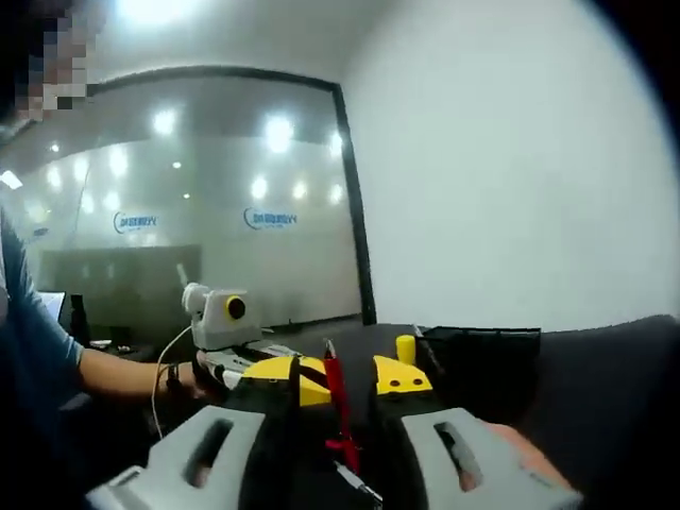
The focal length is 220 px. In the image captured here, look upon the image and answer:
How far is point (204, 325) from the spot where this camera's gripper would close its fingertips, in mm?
160

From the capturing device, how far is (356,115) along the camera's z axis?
1.13m

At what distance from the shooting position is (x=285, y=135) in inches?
41.84

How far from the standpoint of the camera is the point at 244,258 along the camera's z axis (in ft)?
2.92

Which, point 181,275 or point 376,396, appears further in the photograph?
point 181,275

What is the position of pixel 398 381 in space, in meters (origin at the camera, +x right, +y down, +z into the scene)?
(0.025, 0.052, 0.078)

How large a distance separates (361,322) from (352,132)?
1.06 m

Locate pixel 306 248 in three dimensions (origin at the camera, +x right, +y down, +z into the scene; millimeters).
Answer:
(-141, -25, 1016)

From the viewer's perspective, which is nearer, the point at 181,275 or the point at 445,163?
the point at 445,163

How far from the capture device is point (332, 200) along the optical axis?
111.2cm

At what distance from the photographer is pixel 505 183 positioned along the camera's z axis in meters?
0.49

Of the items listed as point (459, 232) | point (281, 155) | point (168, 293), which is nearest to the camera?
point (459, 232)

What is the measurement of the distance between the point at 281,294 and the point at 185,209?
1.868 feet

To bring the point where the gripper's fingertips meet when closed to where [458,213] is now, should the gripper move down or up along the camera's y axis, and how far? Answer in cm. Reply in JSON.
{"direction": "up", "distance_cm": 18.7}

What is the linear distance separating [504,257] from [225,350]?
0.68m

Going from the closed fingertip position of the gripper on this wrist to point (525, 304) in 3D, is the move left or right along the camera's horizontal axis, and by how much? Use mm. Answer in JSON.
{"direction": "right", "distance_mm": 504}

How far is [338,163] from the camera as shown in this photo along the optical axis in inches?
46.10

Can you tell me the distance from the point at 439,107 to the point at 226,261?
103.9 centimetres

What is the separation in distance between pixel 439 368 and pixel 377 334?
0.52 m

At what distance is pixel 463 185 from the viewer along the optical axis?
0.62 metres

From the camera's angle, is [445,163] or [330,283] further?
[330,283]

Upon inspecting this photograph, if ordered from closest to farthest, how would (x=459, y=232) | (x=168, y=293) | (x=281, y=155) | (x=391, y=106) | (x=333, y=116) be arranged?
(x=459, y=232)
(x=168, y=293)
(x=391, y=106)
(x=281, y=155)
(x=333, y=116)

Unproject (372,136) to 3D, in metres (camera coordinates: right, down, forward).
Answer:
(0.176, -0.594, 1.022)

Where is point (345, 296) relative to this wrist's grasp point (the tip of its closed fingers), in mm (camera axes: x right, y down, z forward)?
(27, 151, 932)

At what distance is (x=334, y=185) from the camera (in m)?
1.14

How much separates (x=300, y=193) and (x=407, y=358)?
0.91m

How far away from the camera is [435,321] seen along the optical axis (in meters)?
0.75
